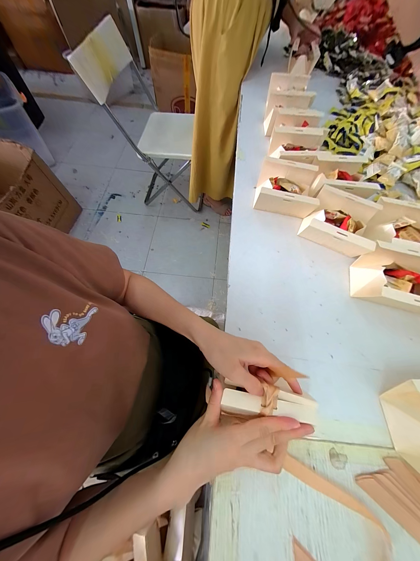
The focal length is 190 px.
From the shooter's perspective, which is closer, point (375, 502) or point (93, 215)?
point (375, 502)

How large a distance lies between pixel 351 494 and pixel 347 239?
1.301 feet

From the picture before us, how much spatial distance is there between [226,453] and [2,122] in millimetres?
1814

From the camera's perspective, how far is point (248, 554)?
0.782 feet

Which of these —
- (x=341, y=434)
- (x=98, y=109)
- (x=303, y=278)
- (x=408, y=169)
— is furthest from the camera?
(x=98, y=109)

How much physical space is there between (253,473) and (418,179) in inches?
30.92

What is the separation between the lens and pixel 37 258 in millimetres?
208

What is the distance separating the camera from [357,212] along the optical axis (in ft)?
1.370

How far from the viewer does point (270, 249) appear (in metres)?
0.420

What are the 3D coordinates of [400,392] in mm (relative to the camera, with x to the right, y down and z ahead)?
(307, 180, 299)

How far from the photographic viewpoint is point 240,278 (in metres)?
0.392

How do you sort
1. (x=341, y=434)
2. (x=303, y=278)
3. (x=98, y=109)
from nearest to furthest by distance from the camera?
(x=341, y=434) → (x=303, y=278) → (x=98, y=109)

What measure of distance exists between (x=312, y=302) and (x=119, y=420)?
1.282 feet

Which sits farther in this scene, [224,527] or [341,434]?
[341,434]

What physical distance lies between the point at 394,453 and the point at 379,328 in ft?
0.629

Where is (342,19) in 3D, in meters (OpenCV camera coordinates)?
(0.625, -1.228, 0.877)

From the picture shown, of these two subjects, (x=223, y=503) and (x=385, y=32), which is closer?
(x=223, y=503)

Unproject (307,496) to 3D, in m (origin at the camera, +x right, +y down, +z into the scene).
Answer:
(0.137, 0.302, 0.260)

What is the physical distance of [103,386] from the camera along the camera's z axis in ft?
0.832

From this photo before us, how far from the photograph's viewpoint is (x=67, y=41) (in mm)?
1268

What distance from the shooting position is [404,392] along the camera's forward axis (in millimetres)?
297

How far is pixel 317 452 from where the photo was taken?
0.280 meters

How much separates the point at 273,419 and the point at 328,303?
0.252 m
